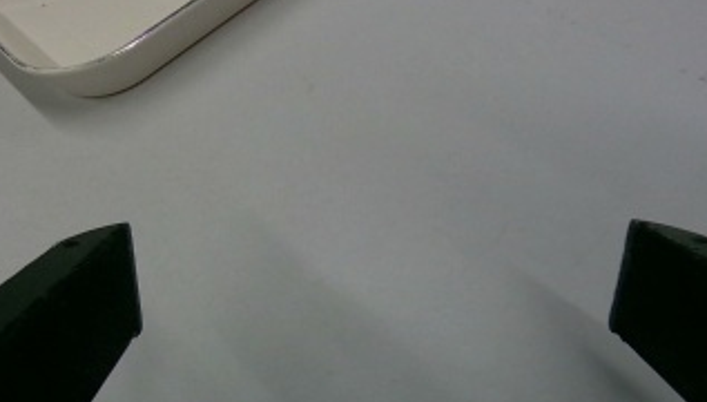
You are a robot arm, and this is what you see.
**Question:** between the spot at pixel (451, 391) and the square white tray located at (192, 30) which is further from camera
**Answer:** the square white tray located at (192, 30)

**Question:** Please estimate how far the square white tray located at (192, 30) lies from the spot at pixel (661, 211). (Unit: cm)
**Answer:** about 15.5 centimeters

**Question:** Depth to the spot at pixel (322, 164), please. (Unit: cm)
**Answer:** about 14.2 centimeters

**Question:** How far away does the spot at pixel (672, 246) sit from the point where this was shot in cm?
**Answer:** about 7.6 centimeters

